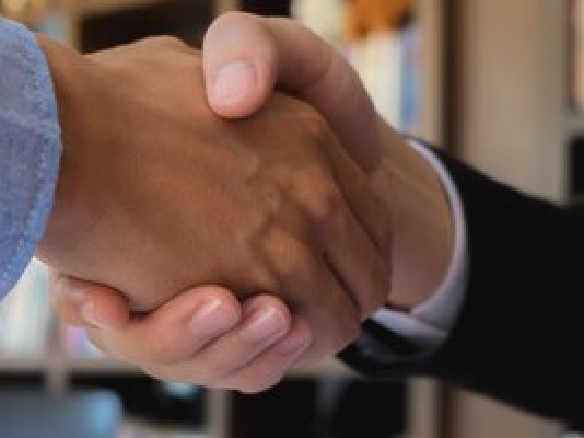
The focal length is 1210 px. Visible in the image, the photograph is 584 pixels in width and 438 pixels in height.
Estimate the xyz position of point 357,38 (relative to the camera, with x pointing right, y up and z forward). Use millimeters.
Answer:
(124, 341, 2312)

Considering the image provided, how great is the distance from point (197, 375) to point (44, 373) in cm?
205

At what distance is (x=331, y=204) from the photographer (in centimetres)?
75

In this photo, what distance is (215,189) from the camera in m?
0.68

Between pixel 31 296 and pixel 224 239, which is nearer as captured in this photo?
pixel 224 239

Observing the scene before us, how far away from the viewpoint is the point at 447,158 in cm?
100

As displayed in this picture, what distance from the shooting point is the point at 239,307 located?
68 cm

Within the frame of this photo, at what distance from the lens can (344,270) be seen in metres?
0.78

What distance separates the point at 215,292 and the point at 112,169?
0.10 m

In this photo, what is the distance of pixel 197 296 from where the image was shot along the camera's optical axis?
0.67m

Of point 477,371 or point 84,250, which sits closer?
point 84,250

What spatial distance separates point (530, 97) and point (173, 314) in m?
1.51

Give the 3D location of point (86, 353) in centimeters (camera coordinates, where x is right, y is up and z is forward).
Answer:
(-44, -29, 255)

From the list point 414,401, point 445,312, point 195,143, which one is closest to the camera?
point 195,143

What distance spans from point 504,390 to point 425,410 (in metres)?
1.03

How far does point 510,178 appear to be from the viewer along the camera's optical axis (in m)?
2.09

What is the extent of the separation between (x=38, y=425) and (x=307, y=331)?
3.48 feet

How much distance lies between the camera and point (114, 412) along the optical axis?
5.45 ft

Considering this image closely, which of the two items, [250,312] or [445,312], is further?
[445,312]

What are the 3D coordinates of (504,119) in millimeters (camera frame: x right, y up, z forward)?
(366, 171, 2113)

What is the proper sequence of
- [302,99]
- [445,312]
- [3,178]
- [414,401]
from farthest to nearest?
[414,401] > [445,312] > [302,99] > [3,178]

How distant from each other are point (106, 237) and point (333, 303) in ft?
0.63

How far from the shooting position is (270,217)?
0.71m
